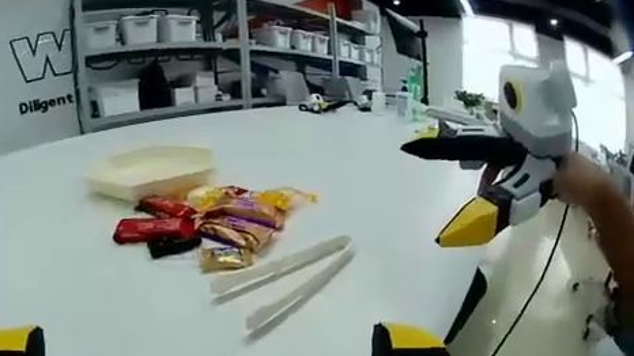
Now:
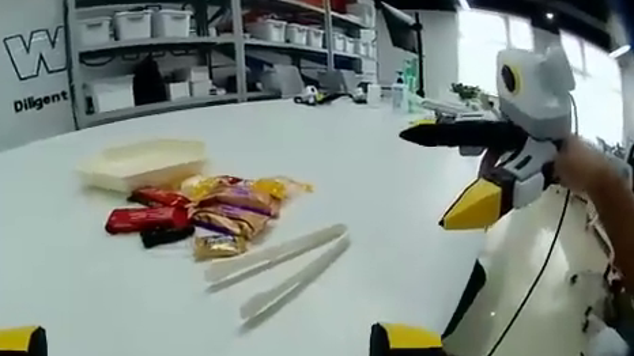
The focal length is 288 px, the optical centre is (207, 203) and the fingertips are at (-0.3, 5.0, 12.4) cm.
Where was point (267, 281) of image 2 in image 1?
[272, 293]
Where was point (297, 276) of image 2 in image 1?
[301, 288]
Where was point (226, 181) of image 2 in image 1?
[232, 192]
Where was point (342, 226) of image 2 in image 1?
[345, 238]
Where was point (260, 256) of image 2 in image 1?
[265, 268]
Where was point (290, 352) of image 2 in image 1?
out of view
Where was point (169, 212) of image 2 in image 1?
[176, 223]
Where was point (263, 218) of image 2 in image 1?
[268, 230]
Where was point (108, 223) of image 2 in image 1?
[115, 233]
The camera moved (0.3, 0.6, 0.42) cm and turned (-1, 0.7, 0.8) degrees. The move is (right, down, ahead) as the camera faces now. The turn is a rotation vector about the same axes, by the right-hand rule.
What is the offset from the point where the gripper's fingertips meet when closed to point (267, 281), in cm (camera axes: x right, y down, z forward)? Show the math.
In image 1: (272, 293)
Lens distortion: small
With the camera's turn undone = (272, 293) rotated by (1, -0.7, -0.8) degrees = (269, 286)
Shift in y = 286 - 281 = 5 px, too small to triangulate
Depth ≈ 20.3 cm
Right of the camera ≈ 4.5 cm
Down from the camera ≈ 5.7 cm
Offset = (right, down, depth) - fingertips = (4.5, 5.7, 20.3) - (-0.3, 5.0, 12.4) = (4.8, 0.7, 7.9) cm
Would the fingertips close on that exact spot? no
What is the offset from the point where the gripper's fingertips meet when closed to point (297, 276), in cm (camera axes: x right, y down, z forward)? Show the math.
In image 1: (301, 288)
Lens distortion: small
With the camera's turn undone = (301, 288) rotated by (1, -0.7, -0.8) degrees = (298, 281)
Shift in y = 281 - 276 = 5 px, too small to triangulate
Depth ≈ 19.6 cm
Right of the camera ≈ 6.5 cm
Down from the camera ≈ 5.3 cm
Offset = (right, down, depth) - fingertips = (6.5, 5.3, 19.6) - (-0.3, 5.0, 12.4) = (6.8, 0.3, 7.2) cm
Would the fingertips close on that exact spot? no
